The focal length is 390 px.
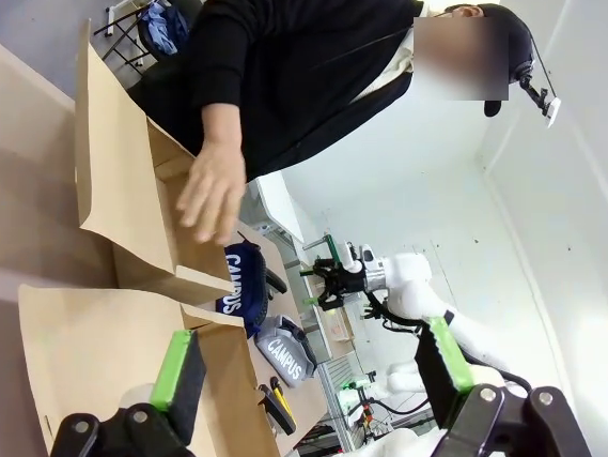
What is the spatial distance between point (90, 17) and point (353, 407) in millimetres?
2935

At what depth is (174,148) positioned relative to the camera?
59.2 cm

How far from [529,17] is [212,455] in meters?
3.111

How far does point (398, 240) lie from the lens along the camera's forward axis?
3.753 metres

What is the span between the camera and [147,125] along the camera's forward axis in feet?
1.755

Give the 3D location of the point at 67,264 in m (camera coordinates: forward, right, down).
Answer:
(0.372, -0.260, 0.040)

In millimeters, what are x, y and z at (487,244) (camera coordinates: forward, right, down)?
(3496, 1793, 152)

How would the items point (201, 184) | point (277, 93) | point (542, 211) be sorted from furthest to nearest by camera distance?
point (542, 211) > point (277, 93) > point (201, 184)

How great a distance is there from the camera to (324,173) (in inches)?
146.00

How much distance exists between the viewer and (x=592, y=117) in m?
1.944

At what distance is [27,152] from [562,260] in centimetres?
342.6

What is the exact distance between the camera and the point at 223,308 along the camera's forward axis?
2.279ft

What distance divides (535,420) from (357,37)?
2.348ft

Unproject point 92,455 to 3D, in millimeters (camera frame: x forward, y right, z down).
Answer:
(76, -54, 58)

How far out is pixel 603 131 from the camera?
188.4 centimetres

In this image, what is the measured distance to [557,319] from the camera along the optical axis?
9.600 ft

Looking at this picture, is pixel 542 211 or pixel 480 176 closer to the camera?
pixel 542 211

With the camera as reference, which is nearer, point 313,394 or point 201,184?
point 201,184

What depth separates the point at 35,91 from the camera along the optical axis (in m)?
0.389

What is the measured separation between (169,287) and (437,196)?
3.702 meters

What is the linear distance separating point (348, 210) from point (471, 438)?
397.0cm

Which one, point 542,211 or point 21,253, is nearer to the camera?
point 21,253

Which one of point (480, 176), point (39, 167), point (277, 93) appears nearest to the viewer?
point (39, 167)
